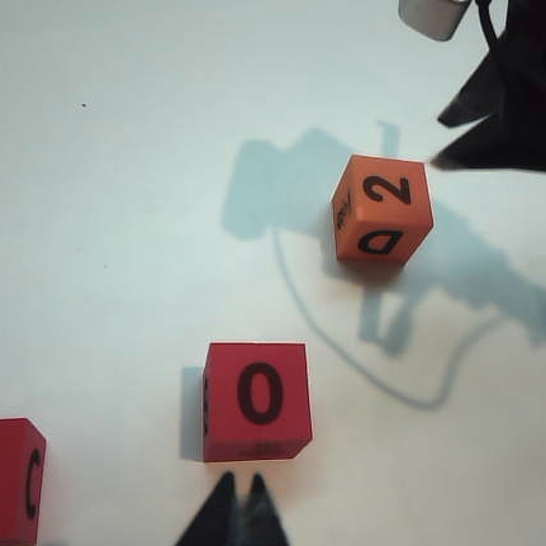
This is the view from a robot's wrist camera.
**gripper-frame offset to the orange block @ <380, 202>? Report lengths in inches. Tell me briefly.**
Go 2.3 in right, 2.3 in down and 10.6 in forward.

